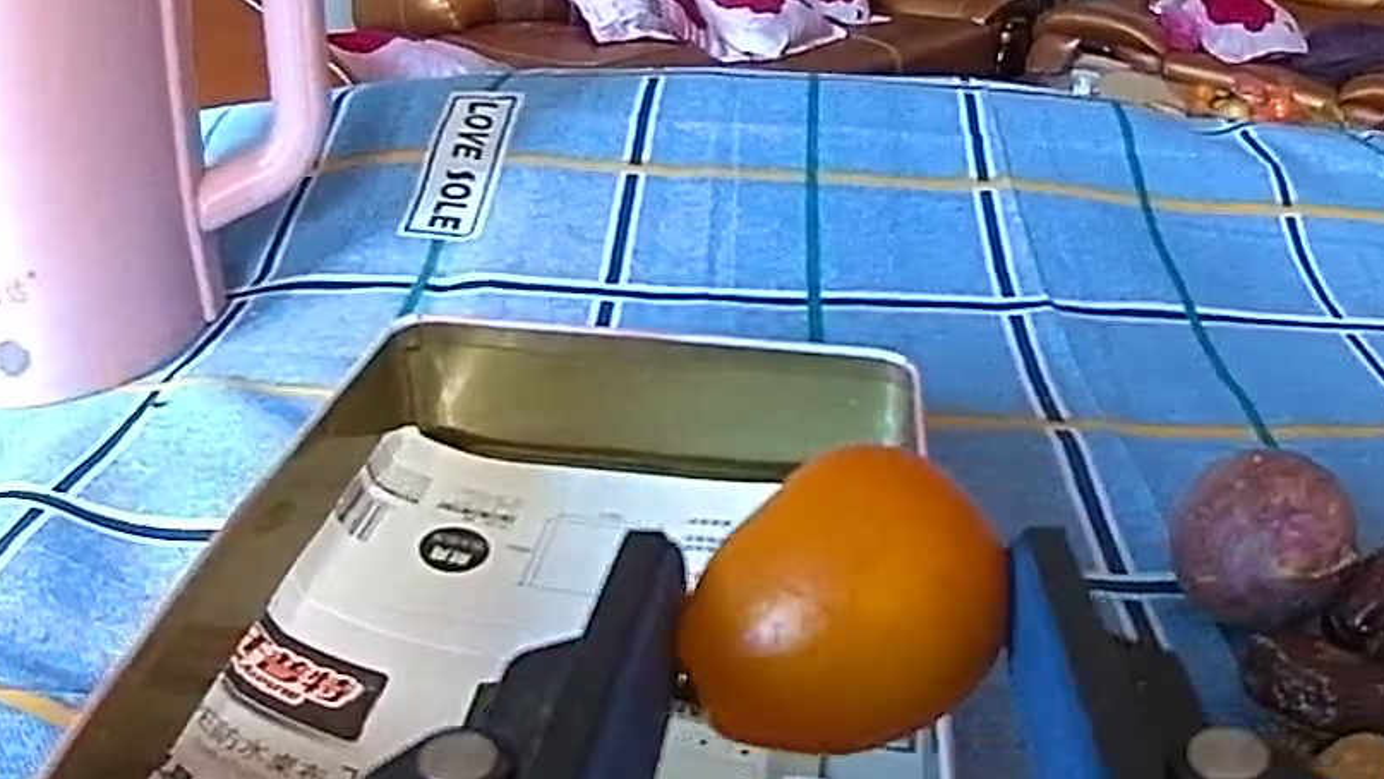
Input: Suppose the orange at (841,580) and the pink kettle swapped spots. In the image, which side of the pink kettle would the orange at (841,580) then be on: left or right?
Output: left
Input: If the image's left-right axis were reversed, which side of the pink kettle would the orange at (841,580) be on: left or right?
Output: left
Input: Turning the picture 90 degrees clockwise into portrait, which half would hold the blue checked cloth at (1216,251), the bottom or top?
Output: bottom
